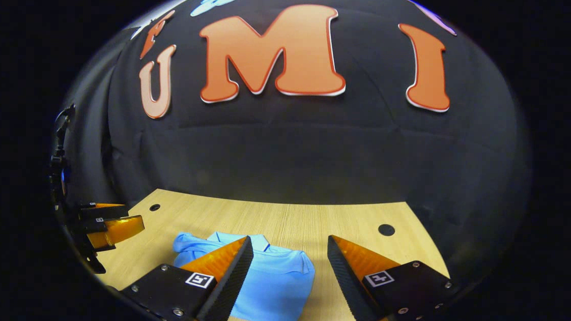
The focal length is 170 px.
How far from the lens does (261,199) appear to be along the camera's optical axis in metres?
0.52

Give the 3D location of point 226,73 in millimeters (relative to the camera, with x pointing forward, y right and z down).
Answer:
(323, -141, -241)

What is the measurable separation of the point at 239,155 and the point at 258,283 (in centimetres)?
36.3

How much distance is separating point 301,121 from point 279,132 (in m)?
0.06

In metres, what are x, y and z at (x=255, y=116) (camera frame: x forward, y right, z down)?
(0.378, -0.073, -0.120)

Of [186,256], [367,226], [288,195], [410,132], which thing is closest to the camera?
[186,256]

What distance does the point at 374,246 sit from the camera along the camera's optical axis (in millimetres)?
303

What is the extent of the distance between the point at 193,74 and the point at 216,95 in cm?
11.3

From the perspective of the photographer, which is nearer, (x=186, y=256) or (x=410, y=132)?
(x=186, y=256)

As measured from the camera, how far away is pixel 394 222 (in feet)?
1.21

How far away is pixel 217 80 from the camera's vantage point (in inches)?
13.20

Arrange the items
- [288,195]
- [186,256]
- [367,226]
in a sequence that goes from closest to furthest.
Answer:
[186,256] → [367,226] → [288,195]

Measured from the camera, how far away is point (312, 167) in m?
0.43

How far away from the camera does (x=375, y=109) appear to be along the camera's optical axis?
32.1 centimetres

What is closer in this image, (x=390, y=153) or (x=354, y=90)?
(x=354, y=90)

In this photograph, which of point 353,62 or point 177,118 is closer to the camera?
point 353,62

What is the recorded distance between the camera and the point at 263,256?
296mm

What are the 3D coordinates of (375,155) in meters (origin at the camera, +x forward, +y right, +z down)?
(0.382, 0.234, -0.018)

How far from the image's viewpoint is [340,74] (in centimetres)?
29.5

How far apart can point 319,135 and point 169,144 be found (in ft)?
1.62

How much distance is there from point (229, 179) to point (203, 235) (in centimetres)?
21.5

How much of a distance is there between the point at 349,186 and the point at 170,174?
65.4 cm

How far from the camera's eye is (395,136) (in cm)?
34.2
